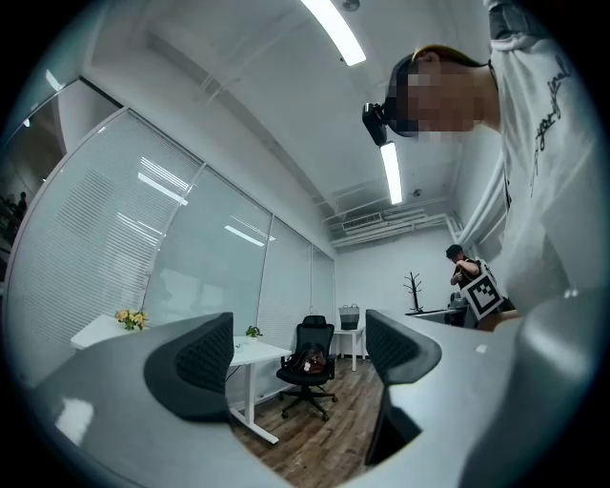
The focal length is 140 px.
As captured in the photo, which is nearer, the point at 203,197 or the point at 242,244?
the point at 203,197

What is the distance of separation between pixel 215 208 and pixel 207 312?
3.214 ft

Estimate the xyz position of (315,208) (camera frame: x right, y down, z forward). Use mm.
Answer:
(266, -824, 3330)

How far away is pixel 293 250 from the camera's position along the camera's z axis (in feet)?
7.36

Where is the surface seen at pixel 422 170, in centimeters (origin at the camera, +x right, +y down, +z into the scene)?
(225.2, -139.5, 210.7)

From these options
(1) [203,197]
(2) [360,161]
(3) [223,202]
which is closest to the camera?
(1) [203,197]

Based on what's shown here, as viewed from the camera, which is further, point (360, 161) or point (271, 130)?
point (360, 161)

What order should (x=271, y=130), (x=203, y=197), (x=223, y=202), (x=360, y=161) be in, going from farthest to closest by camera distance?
(x=360, y=161) > (x=271, y=130) > (x=223, y=202) > (x=203, y=197)

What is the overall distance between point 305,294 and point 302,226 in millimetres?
1213

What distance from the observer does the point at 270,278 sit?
1704mm

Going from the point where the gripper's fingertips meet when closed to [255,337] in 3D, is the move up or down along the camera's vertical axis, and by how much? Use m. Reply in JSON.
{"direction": "down", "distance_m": 0.671}

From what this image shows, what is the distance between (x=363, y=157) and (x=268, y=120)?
1.66 m

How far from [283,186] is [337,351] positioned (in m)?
3.67

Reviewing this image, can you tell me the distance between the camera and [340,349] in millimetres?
2806

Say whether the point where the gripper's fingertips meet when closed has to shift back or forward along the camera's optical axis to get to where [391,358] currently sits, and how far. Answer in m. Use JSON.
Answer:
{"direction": "back", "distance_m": 0.040}

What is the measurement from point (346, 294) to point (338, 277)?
1.573 ft

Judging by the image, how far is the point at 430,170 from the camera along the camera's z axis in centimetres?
206.2

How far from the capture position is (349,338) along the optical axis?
9.262 feet

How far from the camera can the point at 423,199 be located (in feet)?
8.89

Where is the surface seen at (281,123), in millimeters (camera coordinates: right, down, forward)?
(-339, -1768, 1743)

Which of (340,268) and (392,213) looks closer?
(392,213)

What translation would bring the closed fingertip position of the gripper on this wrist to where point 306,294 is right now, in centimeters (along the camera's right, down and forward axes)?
(2.0, 79.7, 215.2)

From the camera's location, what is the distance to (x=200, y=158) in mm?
1168

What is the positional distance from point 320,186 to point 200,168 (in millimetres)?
2141

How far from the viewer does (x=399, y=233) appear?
325.2cm

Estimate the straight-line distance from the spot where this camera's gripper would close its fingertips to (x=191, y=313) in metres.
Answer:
1.30

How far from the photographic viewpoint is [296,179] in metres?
2.82
